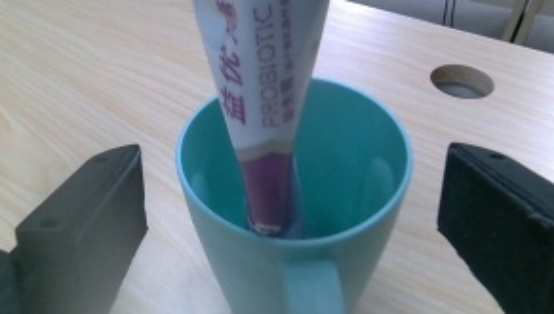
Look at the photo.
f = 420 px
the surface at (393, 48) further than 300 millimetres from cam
yes
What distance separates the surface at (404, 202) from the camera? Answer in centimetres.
That's 26.2 centimetres.
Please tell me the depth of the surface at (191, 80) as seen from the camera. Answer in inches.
Looks like 14.2 inches.
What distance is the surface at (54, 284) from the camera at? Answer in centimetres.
Maybe 6.4 centimetres.
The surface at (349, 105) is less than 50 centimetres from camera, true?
yes
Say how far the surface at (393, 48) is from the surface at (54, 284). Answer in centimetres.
Somewhere around 37.6 centimetres.
